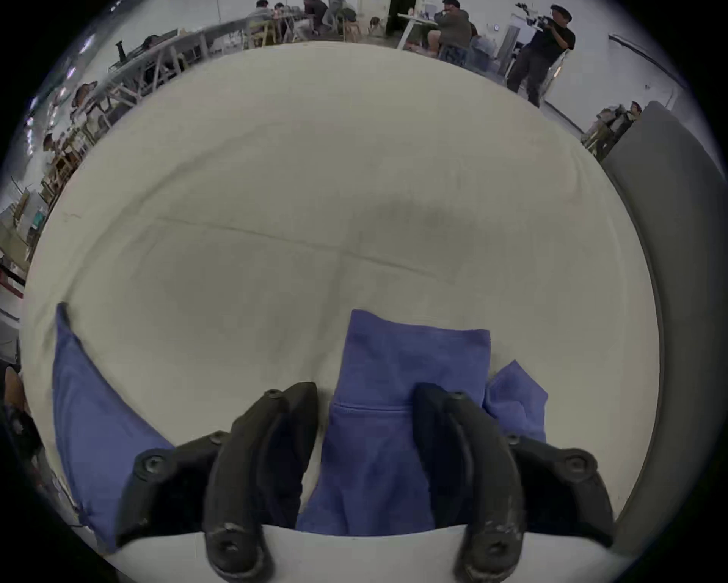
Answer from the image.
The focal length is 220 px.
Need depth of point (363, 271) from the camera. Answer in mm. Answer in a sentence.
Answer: The distance from the camera to point (363, 271) is 696 mm.
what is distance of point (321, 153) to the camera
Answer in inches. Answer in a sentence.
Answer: Point (321, 153) sits 32.0 in from the camera.
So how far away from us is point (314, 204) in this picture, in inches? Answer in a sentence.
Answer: The estimated depth of point (314, 204) from the camera is 29.3 in.
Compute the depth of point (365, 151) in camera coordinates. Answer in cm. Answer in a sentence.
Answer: Point (365, 151) is at a depth of 83.1 cm.
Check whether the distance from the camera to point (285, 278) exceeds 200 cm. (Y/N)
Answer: N
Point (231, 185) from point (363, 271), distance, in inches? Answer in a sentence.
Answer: Point (231, 185) and point (363, 271) sit about 27.8 in from each other.
